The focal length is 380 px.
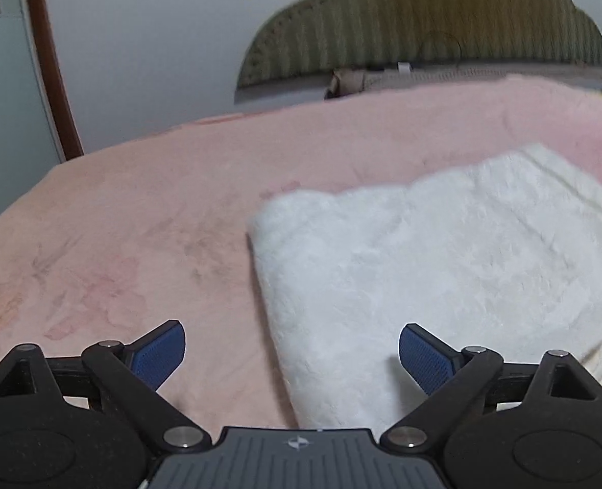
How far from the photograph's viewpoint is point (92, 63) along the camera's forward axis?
125.5 centimetres

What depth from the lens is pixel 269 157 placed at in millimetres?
482

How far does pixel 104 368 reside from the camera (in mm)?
82

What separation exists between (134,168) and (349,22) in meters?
1.253

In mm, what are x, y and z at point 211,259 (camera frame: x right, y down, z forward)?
(-67, 11, 278)

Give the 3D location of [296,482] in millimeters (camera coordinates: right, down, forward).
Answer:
(-1, 38, 52)

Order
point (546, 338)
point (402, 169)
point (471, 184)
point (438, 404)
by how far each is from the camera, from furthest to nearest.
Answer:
1. point (402, 169)
2. point (471, 184)
3. point (546, 338)
4. point (438, 404)

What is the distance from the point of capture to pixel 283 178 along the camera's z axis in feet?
1.365

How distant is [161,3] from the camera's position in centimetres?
121.8

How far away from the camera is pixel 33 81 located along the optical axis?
1.096 meters

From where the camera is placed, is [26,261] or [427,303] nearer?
[427,303]

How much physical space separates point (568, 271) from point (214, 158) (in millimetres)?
447

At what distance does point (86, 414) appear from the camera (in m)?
0.061

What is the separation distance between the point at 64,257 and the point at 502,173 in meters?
0.405

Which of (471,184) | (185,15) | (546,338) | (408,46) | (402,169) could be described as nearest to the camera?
(546,338)

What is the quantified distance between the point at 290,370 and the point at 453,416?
0.330 feet

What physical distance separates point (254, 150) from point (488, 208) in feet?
1.138

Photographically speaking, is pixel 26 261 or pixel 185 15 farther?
pixel 185 15

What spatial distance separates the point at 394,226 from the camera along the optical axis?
0.245 m

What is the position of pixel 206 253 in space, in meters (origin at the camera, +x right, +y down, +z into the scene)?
(-0.073, 0.007, 0.288)

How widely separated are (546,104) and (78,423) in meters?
0.818

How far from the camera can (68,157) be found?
1337 mm

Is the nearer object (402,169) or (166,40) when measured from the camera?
(402,169)
